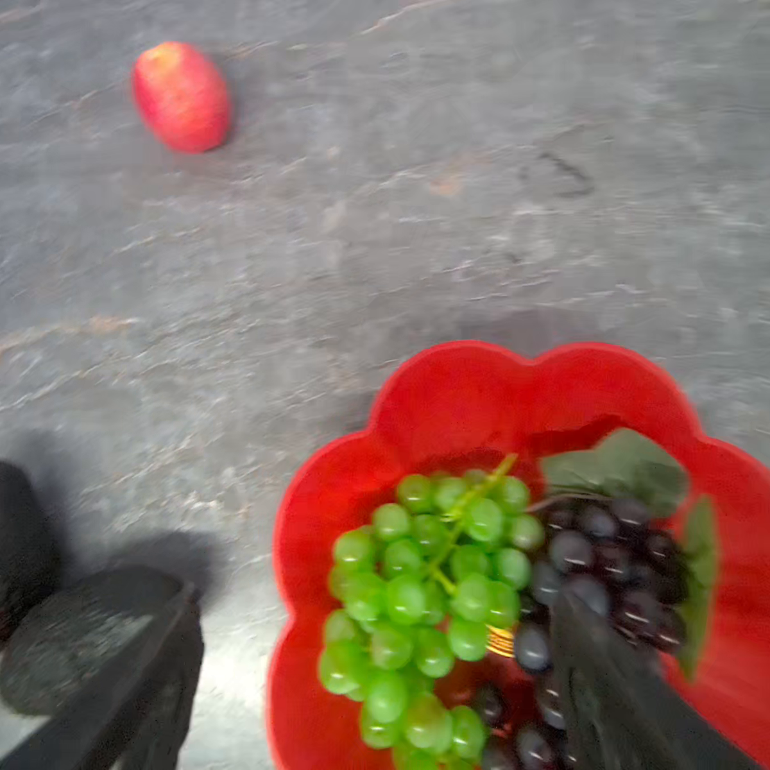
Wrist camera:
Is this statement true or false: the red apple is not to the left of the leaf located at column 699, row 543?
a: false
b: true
a
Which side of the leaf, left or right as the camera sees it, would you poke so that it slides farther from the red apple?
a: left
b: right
a
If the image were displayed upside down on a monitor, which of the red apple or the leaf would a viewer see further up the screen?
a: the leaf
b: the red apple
a
